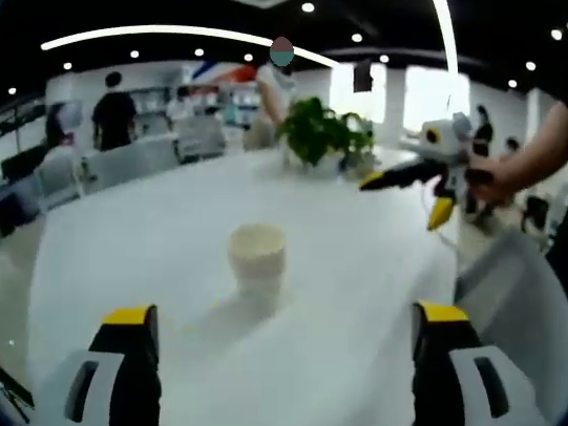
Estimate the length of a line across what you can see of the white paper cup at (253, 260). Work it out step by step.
True size ~ 6.5 cm
Opposite edges: (230, 260), (285, 260)
Size in pixels = 285 - 230 = 55 px
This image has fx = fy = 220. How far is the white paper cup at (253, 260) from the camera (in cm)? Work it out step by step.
Distance from the camera = focal length * true size / size in pixels = 220 * 6.5 / 55 = 26.0 cm
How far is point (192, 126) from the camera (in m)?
2.520
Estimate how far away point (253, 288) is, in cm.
27.2
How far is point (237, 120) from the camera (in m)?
5.004
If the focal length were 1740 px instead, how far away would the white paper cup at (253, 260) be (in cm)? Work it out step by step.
Distance from the camera = focal length * true size / size in pixels = 1740 * 6.5 / 55 = 205.6 cm
